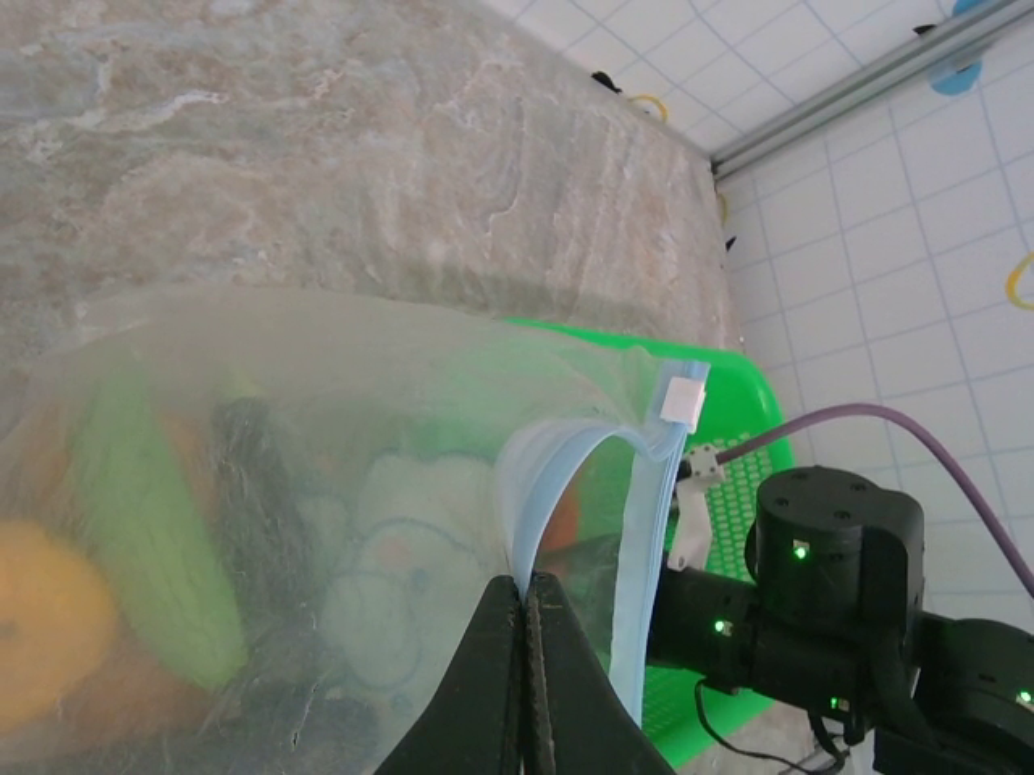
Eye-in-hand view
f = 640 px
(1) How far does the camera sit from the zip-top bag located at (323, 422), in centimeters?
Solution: 31.7 centimeters.
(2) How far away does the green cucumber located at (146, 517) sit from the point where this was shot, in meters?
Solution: 0.283 meters.
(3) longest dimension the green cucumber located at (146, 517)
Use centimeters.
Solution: 14.0 centimeters.
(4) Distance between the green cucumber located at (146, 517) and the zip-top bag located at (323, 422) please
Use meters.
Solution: 0.089 meters.
